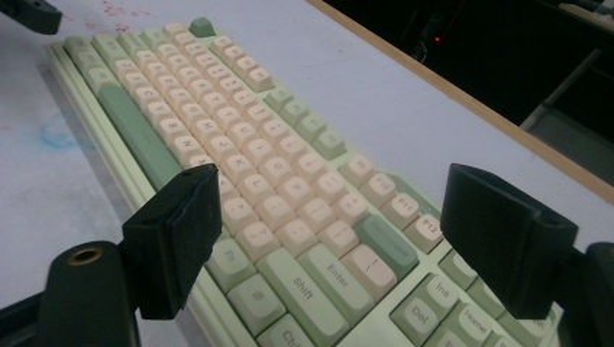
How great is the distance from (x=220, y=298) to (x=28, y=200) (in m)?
0.126

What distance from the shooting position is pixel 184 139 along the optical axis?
0.193 meters

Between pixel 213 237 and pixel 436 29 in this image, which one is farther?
pixel 436 29

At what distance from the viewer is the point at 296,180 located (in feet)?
0.625

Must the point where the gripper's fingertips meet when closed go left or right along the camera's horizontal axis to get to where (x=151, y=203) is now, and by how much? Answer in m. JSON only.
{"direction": "left", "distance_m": 0.045}

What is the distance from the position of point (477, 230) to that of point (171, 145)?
0.170 meters

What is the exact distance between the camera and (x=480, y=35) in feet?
5.240

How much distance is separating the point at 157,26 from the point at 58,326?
0.371 meters

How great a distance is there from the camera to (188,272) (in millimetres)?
74

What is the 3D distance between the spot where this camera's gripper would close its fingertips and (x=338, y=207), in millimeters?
74

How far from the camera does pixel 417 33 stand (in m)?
1.744

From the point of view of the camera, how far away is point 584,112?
4.184 ft

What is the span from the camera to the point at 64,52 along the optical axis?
23.6cm

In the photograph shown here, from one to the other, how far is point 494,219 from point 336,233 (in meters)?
0.100

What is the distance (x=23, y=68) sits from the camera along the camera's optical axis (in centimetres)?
24.4

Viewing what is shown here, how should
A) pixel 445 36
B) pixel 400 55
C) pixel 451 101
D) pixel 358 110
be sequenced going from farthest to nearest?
pixel 445 36, pixel 400 55, pixel 451 101, pixel 358 110

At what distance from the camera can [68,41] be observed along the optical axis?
0.769 feet

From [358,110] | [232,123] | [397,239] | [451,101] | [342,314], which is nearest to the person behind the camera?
[342,314]

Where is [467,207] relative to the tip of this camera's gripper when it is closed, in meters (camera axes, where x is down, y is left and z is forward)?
(0.003, -0.036, -0.024)

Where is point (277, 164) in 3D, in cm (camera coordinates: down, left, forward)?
(-0.6, 1.8, 19.7)

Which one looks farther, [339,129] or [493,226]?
[339,129]

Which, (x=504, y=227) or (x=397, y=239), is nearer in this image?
(x=504, y=227)

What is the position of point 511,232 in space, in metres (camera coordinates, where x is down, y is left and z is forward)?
(0.014, -0.048, 0.073)

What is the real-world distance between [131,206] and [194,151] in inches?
1.85

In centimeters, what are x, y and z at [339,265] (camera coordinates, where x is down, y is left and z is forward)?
(4.7, -1.7, 16.0)

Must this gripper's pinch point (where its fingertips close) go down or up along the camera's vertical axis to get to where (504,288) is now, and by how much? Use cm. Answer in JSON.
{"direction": "down", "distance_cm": 2.1}

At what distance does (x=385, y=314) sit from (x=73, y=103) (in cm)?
24.3
